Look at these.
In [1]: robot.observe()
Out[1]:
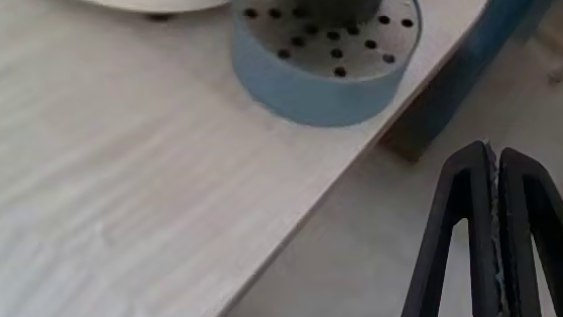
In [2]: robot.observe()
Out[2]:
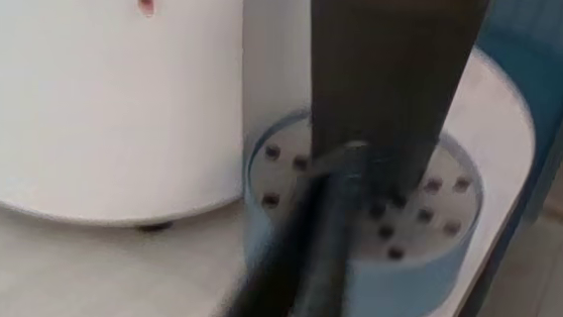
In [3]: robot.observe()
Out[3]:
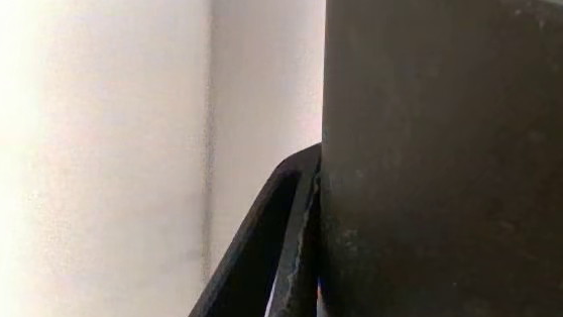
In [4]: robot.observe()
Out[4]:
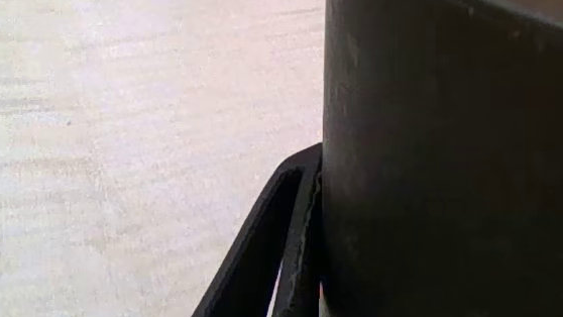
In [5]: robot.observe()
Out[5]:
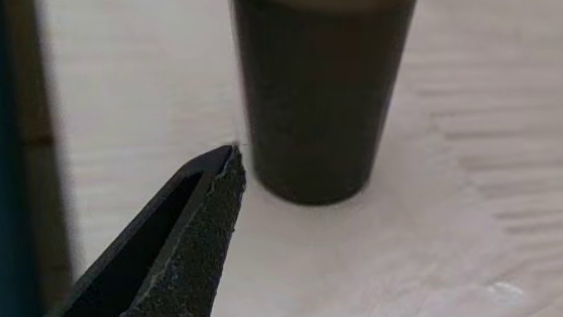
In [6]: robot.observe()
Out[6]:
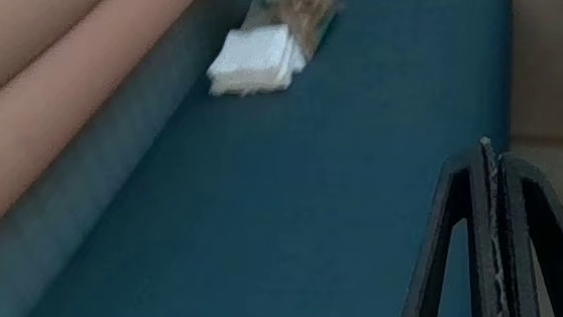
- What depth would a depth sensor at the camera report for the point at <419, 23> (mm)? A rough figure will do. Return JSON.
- {"estimate_mm": 1201}
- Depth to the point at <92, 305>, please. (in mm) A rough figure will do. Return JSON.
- {"estimate_mm": 745}
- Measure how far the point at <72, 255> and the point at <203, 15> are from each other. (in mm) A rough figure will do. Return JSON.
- {"estimate_mm": 466}
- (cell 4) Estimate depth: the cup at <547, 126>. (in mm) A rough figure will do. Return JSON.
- {"estimate_mm": 53}
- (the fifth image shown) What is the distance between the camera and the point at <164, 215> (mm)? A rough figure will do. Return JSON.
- {"estimate_mm": 110}
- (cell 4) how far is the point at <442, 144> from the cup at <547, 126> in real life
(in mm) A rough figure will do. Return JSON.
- {"estimate_mm": 10}
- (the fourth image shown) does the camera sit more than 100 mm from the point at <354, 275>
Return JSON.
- {"estimate": false}
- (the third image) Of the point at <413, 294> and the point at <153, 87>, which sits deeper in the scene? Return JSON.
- {"estimate": "point at <153, 87>"}
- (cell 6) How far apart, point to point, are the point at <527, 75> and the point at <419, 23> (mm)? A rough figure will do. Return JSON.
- {"estimate_mm": 497}
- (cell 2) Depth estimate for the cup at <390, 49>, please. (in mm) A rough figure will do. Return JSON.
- {"estimate_mm": 258}
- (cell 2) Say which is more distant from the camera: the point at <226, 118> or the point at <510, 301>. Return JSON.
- {"estimate": "point at <510, 301>"}
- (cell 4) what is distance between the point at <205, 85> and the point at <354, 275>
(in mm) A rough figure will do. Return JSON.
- {"estimate_mm": 195}
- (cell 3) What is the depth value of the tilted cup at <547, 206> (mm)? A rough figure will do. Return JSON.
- {"estimate_mm": 72}
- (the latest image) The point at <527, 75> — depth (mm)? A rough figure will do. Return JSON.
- {"estimate_mm": 1555}
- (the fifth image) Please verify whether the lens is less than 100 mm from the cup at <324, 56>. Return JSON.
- {"estimate": false}
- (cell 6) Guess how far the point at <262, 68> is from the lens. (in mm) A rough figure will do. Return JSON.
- {"estimate_mm": 1051}
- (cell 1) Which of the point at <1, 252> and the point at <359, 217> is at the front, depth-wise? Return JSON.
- {"estimate": "point at <1, 252>"}
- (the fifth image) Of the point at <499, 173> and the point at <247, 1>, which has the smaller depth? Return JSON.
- {"estimate": "point at <247, 1>"}
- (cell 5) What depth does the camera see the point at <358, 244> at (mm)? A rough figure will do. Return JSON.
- {"estimate_mm": 301}
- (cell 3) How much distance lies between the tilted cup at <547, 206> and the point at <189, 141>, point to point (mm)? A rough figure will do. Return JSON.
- {"estimate_mm": 70}
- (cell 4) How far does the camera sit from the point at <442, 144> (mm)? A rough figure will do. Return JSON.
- {"estimate_mm": 60}
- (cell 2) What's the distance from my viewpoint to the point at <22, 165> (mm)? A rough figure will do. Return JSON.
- {"estimate_mm": 331}
